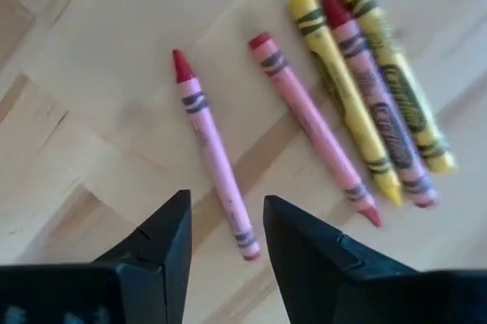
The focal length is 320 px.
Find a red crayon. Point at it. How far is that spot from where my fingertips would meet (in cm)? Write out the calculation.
Where the fingertips would meet: at (236, 204), depth ≈ 10.9 cm
Red crayon: at (213, 166), depth ≈ 13.0 cm
Ahead = object depth - fingertip depth = 13.0 - 10.9 = 2.1 cm
Right of the fingertips ≈ -0.7 cm
Down from the fingertips ≈ -1.2 cm
Straight-line distance = √(ahead² + right² + down²) = √(2.1² + (-0.7)² + (-1.2)²) = 2.5 cm
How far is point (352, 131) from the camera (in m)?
0.120
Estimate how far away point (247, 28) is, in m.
0.118
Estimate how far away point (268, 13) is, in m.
0.116
